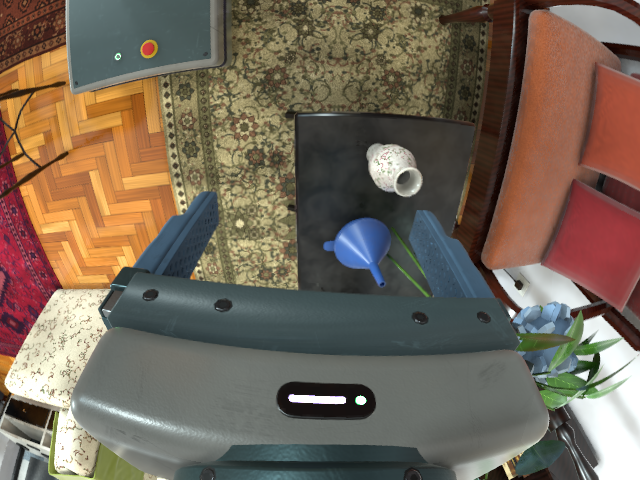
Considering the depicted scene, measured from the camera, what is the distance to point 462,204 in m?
1.226

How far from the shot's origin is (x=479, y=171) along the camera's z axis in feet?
2.389

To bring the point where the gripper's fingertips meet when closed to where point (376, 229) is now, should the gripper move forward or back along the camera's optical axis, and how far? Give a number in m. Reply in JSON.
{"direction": "forward", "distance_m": 0.381}

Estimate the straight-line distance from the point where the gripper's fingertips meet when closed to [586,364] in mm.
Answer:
411

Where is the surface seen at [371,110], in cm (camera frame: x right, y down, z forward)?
(17.8, -44.8, 95.3)

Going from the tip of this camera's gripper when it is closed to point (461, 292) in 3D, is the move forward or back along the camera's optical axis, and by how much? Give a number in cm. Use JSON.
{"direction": "back", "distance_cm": 5.8}

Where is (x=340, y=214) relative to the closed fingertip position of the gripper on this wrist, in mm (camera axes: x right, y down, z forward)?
(39, -33, 377)

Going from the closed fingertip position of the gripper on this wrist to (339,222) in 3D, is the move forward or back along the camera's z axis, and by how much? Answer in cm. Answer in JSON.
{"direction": "forward", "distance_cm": 38.6}

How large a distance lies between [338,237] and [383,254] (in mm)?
91

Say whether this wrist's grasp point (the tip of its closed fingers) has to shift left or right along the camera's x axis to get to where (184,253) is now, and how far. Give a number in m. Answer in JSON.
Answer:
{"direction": "left", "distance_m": 0.054}

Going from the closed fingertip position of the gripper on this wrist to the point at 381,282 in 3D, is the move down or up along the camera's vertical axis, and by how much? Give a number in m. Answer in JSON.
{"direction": "down", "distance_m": 0.083}

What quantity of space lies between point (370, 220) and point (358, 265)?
3.41 inches

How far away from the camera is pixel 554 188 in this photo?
616 mm

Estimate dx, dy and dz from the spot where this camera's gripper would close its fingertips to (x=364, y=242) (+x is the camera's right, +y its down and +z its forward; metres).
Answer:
(0.082, 0.018, 0.367)

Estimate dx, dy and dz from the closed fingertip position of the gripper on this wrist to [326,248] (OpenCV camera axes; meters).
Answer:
(0.014, 0.030, 0.410)

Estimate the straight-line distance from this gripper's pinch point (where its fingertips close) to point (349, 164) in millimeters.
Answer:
350

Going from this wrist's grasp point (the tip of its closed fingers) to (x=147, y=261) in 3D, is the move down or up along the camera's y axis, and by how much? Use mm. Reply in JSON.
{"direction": "down", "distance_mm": 22}

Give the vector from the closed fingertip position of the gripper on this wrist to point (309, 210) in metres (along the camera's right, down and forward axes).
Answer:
(-0.017, -0.039, 0.363)

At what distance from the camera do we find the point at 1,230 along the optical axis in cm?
88.7
